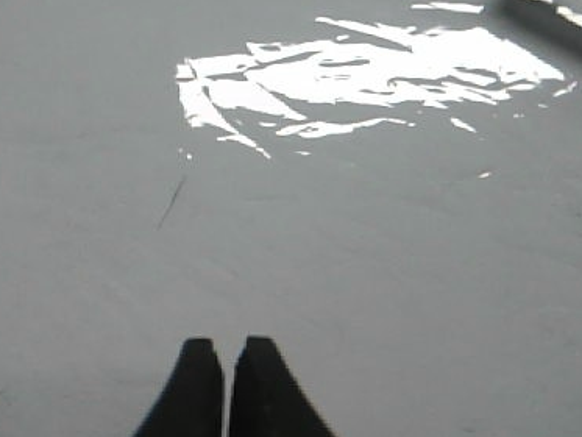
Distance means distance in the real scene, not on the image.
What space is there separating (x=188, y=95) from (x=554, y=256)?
0.11 metres

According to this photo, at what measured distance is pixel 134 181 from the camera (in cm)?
21.3

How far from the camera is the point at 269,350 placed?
0.11m

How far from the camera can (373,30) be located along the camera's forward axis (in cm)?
24.0

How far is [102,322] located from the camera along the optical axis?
0.20 m

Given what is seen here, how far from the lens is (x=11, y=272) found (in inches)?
7.86

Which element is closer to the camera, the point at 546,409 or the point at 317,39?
the point at 546,409

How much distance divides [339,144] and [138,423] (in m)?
0.10

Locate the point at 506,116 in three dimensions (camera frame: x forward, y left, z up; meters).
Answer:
(0.234, -0.064, 0.031)

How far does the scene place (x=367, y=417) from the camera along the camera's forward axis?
0.20m

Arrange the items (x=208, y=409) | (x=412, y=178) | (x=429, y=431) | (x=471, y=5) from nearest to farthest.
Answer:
(x=208, y=409) < (x=429, y=431) < (x=412, y=178) < (x=471, y=5)

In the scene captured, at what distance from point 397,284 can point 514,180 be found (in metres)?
0.05

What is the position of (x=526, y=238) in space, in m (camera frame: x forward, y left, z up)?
(0.220, -0.065, -0.005)

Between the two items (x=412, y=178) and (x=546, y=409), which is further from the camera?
(x=412, y=178)

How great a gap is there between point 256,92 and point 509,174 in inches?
3.01

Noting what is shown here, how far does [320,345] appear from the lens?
203 millimetres

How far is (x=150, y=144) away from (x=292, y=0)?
6.7 cm

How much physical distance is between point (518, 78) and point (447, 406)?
0.10 meters

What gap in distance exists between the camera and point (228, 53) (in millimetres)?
231

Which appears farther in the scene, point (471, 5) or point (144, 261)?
point (471, 5)

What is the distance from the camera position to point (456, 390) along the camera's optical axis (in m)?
0.20

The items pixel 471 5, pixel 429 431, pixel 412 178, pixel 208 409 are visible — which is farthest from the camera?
pixel 471 5

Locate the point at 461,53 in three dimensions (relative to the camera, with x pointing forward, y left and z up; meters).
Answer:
(0.240, -0.052, 0.051)
